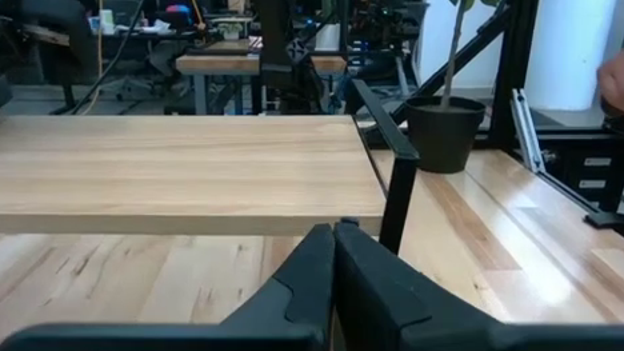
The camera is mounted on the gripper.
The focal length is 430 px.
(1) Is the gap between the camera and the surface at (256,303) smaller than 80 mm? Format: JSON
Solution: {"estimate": true}
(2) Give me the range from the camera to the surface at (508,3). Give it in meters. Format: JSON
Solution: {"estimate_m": 0.662}
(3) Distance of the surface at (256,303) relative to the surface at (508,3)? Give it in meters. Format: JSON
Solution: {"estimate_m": 0.730}
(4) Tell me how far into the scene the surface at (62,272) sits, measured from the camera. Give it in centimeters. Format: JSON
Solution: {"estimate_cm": 39.9}
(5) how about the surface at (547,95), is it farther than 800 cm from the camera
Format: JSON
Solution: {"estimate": false}
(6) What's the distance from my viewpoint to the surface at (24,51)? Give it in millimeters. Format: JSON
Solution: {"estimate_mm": 317}
